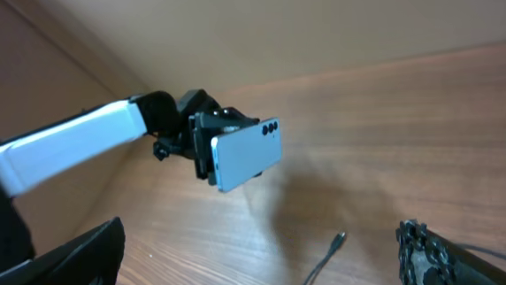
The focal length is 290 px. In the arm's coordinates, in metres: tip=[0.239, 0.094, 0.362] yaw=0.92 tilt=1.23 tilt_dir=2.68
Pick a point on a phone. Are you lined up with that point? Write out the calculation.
Phone: at (246, 149)
Spot straight below the gripper: below the image
Offset right in the image ~ -0.114 m
Offset up in the image ~ 0.203 m
Image right, in the arm's axes = (cos(yaw), sin(yaw)) = (cos(0.92), sin(0.92)) = (0.606, 0.796)
Image up, in the arm's axes = (-sin(yaw), cos(yaw)) = (-0.796, 0.606)
Move = offset right * image right + offset up * image up = -0.114 * (0.606, 0.796) + 0.203 * (-0.796, 0.606) = (-0.231, 0.032) m
Goal = tip + move = (0.239, 0.094) + (-0.231, 0.032) = (0.008, 0.126) m
Length of the move = sqrt((-0.231)**2 + 0.032**2) = 0.233 m
Lined up (within 0.02 m)? 0.233 >= 0.02, so no
